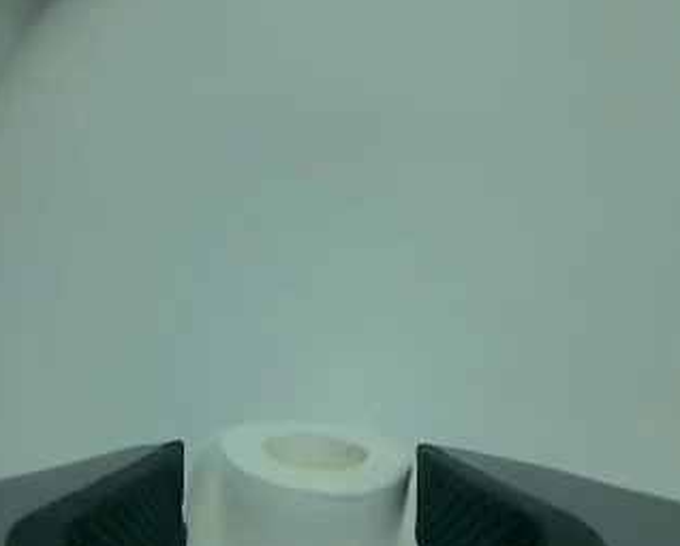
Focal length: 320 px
Please tell me the depth of the spot at (178, 155) as seen from the camera. Measure in cm.

26.9

The spot at (424, 193) or the spot at (253, 31): which one is farther away from the camera?

spot at (253, 31)

Less than 29 cm between the lens and the spot at (452, 230)? Reply YES or NO.

YES

Which has the larger distance to the camera, the spot at (492, 48) or the spot at (54, 251)?

spot at (54, 251)

How much is the distance from the spot at (253, 31) to the spot at (424, 193) in cm?

26.8

Find the distance between the spot at (178, 155) and the spot at (452, 230). Measure in cm.

24.3

How far is the spot at (347, 35) from where the picture was taken in cm?

26.1

